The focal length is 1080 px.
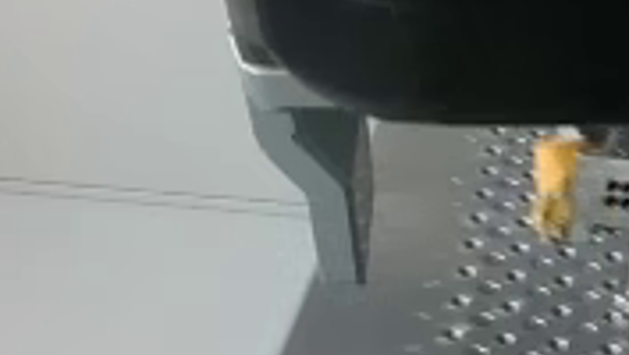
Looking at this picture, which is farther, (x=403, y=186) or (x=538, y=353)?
(x=403, y=186)

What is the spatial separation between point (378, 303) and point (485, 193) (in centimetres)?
9.4

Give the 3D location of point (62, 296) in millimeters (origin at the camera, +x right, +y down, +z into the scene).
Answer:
(-351, 168, 1595)

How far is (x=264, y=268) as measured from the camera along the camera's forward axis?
1.625 m

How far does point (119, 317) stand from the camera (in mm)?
1551

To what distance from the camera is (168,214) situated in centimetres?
176.1

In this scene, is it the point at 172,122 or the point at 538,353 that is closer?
the point at 538,353

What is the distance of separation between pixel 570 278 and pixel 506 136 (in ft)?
0.383

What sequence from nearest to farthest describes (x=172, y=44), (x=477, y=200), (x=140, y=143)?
1. (x=477, y=200)
2. (x=172, y=44)
3. (x=140, y=143)

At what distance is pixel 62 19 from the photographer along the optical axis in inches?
64.15

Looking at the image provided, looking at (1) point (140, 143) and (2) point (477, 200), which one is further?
(1) point (140, 143)

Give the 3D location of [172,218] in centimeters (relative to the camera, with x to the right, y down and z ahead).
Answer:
(-22.0, 6.4, 174.7)

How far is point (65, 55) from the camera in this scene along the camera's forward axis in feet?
5.458

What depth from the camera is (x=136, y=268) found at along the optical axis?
1644 mm

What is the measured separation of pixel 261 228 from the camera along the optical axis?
1.709m

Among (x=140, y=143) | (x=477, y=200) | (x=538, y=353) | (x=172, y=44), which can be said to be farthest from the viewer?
(x=140, y=143)

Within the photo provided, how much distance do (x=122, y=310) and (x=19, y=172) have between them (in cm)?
37.4

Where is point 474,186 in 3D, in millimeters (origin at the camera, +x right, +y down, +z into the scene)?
(74, 4, 497)

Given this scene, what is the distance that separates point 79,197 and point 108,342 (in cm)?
37.6

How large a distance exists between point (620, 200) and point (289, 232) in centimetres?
143.6

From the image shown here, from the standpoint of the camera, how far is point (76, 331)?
60.13 inches

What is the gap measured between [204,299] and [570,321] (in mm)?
1192

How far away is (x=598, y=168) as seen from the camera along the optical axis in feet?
0.883
